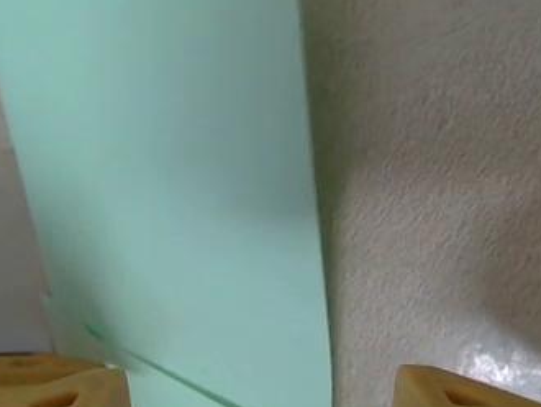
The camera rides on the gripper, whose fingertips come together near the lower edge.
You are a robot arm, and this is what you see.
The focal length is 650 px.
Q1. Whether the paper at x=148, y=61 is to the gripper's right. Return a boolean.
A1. False

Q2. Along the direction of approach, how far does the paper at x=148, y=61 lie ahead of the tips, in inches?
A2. Approximately 2.1in

